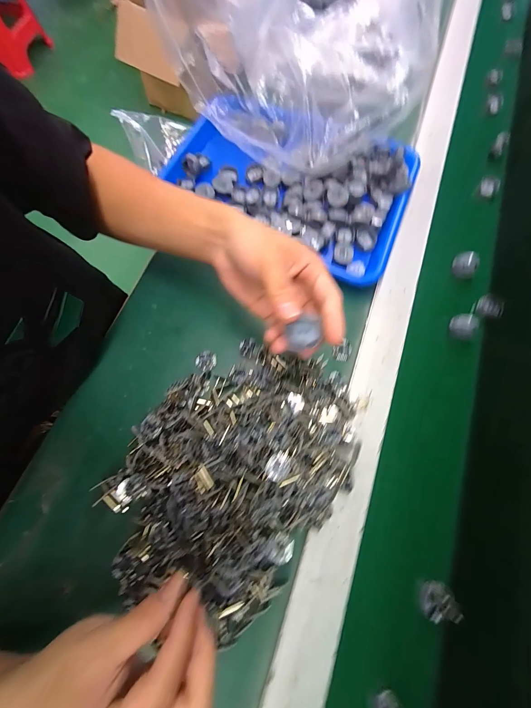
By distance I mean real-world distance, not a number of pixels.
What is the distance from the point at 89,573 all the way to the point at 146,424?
0.144 meters

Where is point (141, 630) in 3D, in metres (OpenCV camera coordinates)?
(-0.075, 0.168, 0.181)

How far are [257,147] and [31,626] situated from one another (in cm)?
59.0

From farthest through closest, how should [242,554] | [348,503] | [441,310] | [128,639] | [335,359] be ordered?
[441,310] → [335,359] → [348,503] → [242,554] → [128,639]

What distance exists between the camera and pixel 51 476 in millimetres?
310

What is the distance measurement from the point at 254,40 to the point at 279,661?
68.3 cm

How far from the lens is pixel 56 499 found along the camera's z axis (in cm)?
30.3

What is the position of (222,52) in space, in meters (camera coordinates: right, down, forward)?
(-0.058, -0.405, 0.399)

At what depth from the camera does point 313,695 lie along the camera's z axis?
254 mm

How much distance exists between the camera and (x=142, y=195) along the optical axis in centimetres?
29.8

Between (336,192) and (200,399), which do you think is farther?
(336,192)

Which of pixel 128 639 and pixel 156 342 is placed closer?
pixel 128 639

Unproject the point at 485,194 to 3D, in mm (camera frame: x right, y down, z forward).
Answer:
(337, -243, 454)

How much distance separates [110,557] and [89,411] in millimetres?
147

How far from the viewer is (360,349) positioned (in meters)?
0.364

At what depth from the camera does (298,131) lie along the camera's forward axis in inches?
16.66

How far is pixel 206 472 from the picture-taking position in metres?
0.285

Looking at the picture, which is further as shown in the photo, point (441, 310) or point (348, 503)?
point (441, 310)

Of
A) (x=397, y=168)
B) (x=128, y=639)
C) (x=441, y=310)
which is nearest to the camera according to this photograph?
(x=128, y=639)

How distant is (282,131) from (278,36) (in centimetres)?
10.0

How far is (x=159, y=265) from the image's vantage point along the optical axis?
1.256 ft

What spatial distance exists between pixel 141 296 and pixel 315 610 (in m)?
0.385

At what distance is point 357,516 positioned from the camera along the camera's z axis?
11.86 inches
